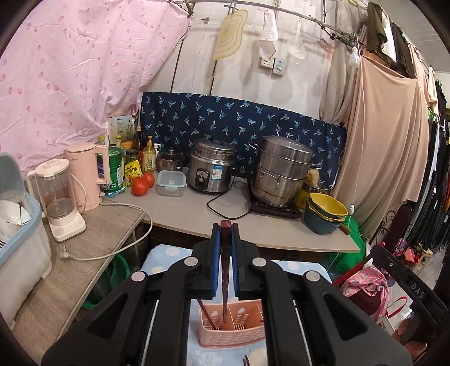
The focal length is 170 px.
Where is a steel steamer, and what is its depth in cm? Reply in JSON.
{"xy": [281, 172], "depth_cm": 75.8}
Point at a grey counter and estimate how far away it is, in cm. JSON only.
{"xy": [183, 208], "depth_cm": 75.3}
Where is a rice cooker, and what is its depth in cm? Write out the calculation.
Position in the image: (211, 169)
Endpoints: (189, 163), (231, 170)
Size in pixels = sqrt((231 - 189)^2 + (170 - 163)^2) = 43 px
Real size ≈ 22.6 cm
Distance = focal length * real size / size in pixels = 170 * 22.6 / 43 = 89.3 cm
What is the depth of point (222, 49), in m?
0.779
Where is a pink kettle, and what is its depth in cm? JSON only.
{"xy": [87, 174], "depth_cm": 48.3}
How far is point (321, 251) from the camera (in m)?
0.654
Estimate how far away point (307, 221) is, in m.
0.812
